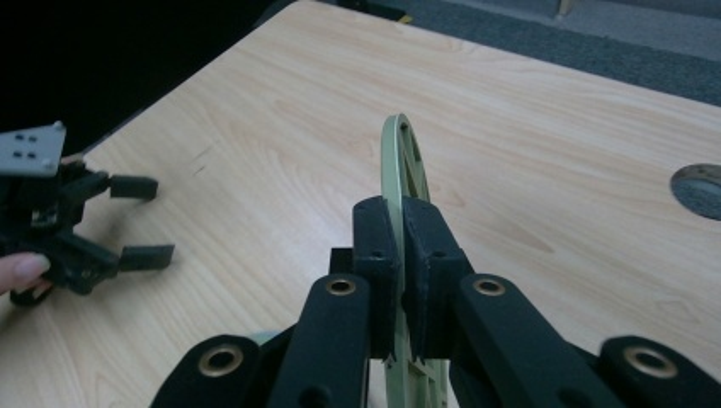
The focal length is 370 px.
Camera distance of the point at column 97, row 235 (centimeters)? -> around 37.2 centimetres
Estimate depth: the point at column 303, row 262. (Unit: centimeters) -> around 29.9 centimetres
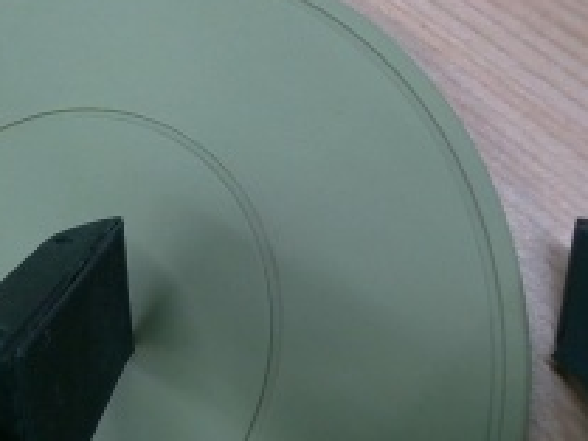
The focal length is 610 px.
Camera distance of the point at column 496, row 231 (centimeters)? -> around 10.3 centimetres
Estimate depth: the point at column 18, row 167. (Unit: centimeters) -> around 12.1 centimetres
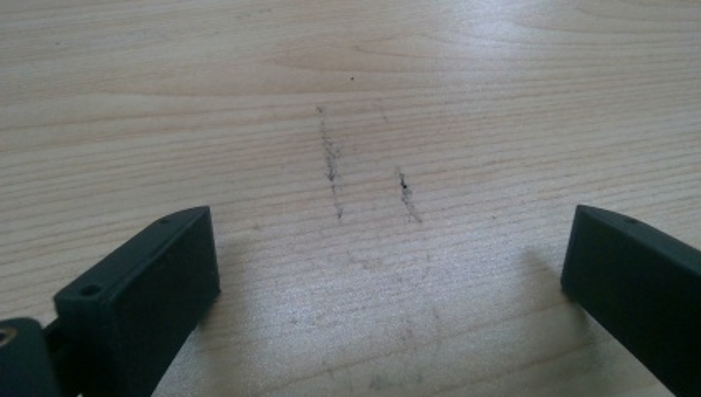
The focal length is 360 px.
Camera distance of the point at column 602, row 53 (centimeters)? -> around 13.5 centimetres
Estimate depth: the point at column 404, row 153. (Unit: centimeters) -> around 11.7 centimetres
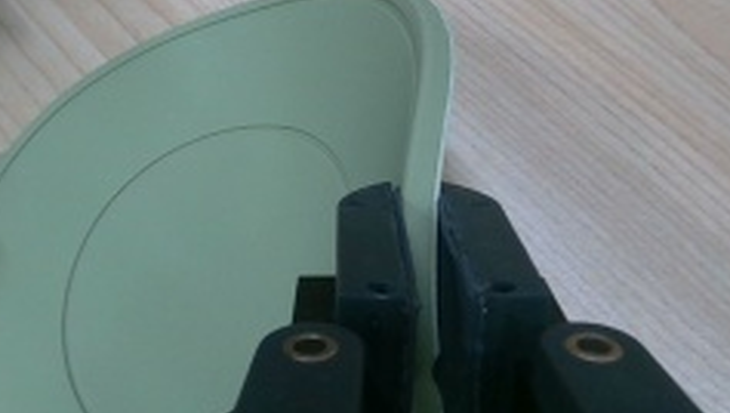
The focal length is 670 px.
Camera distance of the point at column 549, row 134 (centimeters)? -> around 17.4 centimetres
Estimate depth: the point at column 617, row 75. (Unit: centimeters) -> around 17.7 centimetres
